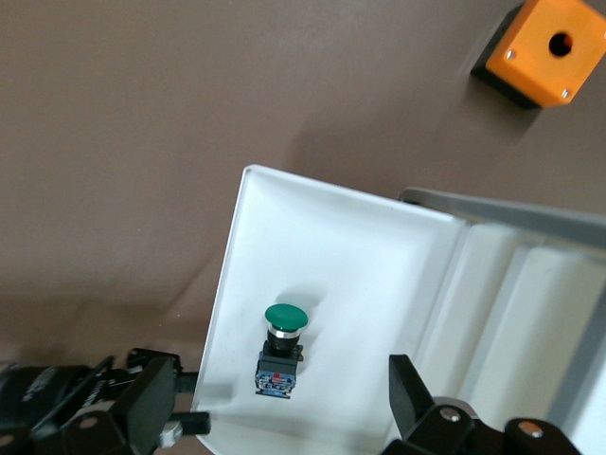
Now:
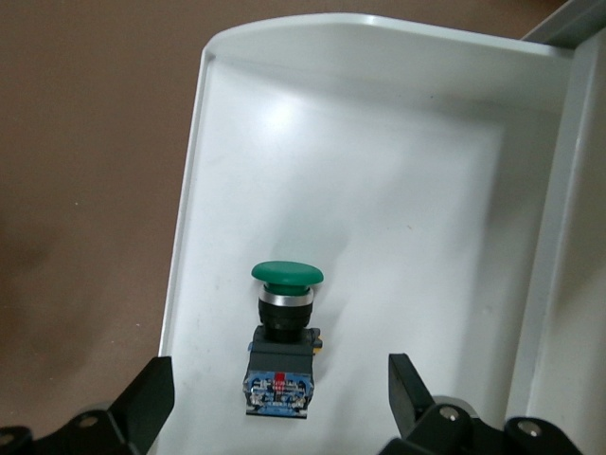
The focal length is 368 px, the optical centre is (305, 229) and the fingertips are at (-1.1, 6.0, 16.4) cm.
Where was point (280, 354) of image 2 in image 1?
[278, 363]
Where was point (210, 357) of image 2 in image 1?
[234, 355]
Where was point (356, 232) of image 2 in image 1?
[331, 290]
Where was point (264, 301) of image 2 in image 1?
[271, 333]
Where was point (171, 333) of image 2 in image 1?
[211, 339]
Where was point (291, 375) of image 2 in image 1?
[283, 375]
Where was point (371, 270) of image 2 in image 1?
[339, 313]
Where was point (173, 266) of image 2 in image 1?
[215, 301]
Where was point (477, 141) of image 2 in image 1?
[416, 241]
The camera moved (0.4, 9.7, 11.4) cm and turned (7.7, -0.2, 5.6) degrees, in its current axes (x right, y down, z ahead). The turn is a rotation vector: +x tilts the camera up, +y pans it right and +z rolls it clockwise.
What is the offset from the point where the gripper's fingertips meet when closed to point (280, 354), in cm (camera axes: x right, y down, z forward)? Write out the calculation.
Same point in image 1: (278, 363)
Lens distortion: small
Without the rotation = (278, 363) rotated by (-7.7, 0.2, -5.6) degrees = (294, 424)
Disparity in y = 424 - 354 = 70 px
Pixels from centre = 424 - 229 = 195 px
Depth = (focal length * move down - pixels from centre * move ahead) / disparity = (368 * 9.7 - 195 * 11.4) / 70 = (3569.6 - 2223) / 70 = 1346.6 / 70 = 19.2 cm
Right of the camera = (x - centre x) * depth / focal length = (280 - 305) * 19.2 / 368 = -1.3 cm
Down from the camera = (y - centre y) * depth / focal length = (354 - 229) * 19.2 / 368 = 6.5 cm
From the fingertips = (right, down, depth) - fingertips = (-1.3, 6.5, 19.2) - (-1.1, 6.0, 16.4) = (-0.2, 0.5, 2.8) cm
If I closed now, would that point be between the fingertips? no
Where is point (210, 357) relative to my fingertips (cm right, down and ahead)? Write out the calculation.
Same point in image 1: (234, 355)
Lens distortion: small
Without the rotation = (234, 355) rotated by (-7.7, 0.2, -5.6) degrees = (247, 420)
Disparity in y = 420 - 357 = 63 px
Pixels from centre = 420 - 229 = 191 px
Depth = (focal length * move down - pixels from centre * move ahead) / disparity = (368 * 9.7 - 191 * 11.4) / 63 = (3569.6 - 2177.4) / 63 = 1392.2 / 63 = 22.1 cm
Right of the camera = (x - centre x) * depth / focal length = (210 - 305) * 22.1 / 368 = -5.7 cm
Down from the camera = (y - centre y) * depth / focal length = (357 - 229) * 22.1 / 368 = 7.7 cm
From the fingertips = (right, down, depth) - fingertips = (-5.7, 7.7, 22.1) - (-1.1, 6.0, 16.4) = (-4.6, 1.7, 5.7) cm
If I closed now, would that point be between the fingertips? no
